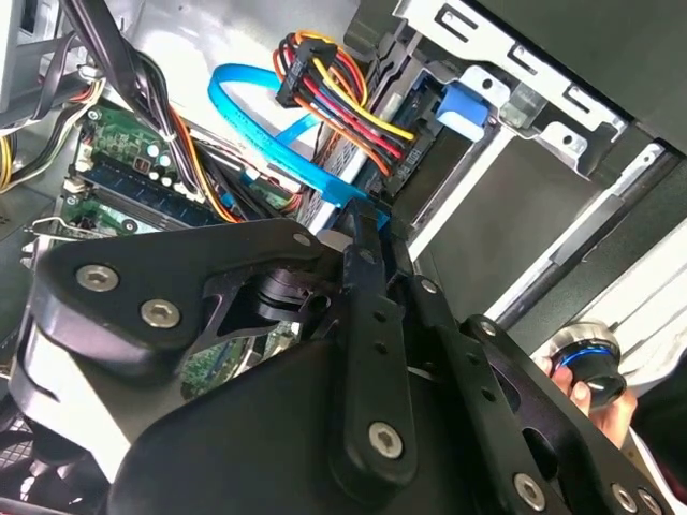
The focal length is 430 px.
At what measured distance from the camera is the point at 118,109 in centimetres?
28.9

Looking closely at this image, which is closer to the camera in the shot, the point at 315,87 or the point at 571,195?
the point at 315,87

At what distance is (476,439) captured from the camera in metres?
0.072

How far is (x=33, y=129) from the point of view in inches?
11.81

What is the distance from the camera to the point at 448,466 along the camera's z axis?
72 mm

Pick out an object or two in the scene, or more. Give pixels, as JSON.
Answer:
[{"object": "thin flat light blue cable", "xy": [254, 127]}]

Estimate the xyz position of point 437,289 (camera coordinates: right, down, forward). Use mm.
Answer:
(29, 10, 127)

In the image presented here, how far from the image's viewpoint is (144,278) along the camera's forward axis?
74 millimetres

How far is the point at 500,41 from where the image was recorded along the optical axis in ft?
0.397

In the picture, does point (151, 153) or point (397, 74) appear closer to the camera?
point (397, 74)

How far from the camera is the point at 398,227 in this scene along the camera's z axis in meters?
0.154

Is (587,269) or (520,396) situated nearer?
(520,396)

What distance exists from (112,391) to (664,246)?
0.431 meters

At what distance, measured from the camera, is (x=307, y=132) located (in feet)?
0.980

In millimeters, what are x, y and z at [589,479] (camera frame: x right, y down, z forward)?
(48, 43, 81)

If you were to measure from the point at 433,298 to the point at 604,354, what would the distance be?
0.351 m

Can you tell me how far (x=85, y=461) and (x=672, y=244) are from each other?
0.504m

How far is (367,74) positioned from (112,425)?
0.751ft
